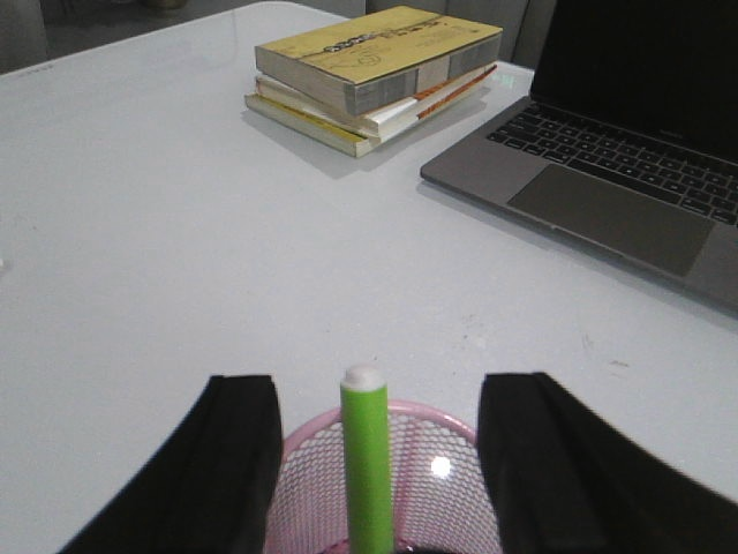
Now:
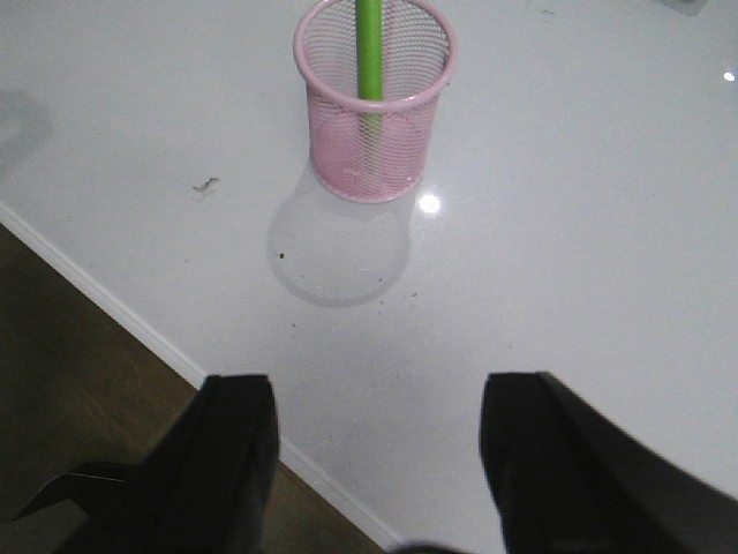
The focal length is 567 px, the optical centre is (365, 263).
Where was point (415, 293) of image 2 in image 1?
out of view
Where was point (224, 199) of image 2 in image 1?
out of view
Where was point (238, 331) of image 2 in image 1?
out of view
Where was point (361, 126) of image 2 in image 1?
out of view
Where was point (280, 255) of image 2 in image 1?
out of view
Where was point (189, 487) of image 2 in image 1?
on the gripper
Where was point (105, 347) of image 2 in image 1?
out of view
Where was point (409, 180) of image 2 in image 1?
out of view
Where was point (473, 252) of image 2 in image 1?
out of view
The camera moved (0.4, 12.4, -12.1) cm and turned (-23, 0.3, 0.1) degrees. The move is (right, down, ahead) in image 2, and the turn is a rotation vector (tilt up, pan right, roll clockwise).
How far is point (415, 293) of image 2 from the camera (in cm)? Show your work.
Match in image 1: out of view, so can't triangulate
Estimated depth ≈ 35.4 cm
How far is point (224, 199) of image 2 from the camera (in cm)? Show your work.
Match in image 1: out of view, so can't triangulate
Estimated depth ≈ 37.8 cm
